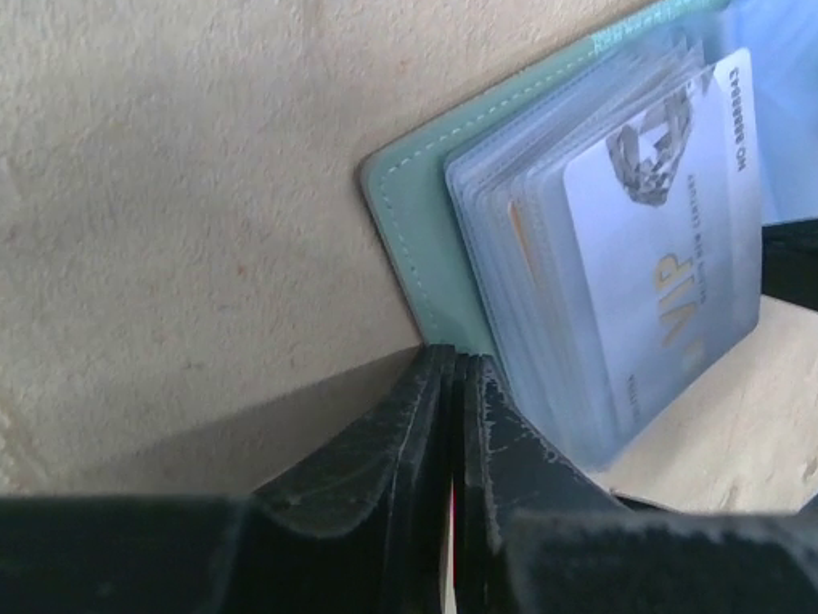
Along the gripper's pointing direction, the white VIP card at (x=664, y=182) lies ahead of the fingertips by 2.9cm.
The side-to-side move that centers the gripper on the white VIP card at (x=664, y=182) is 4.4cm to the right.
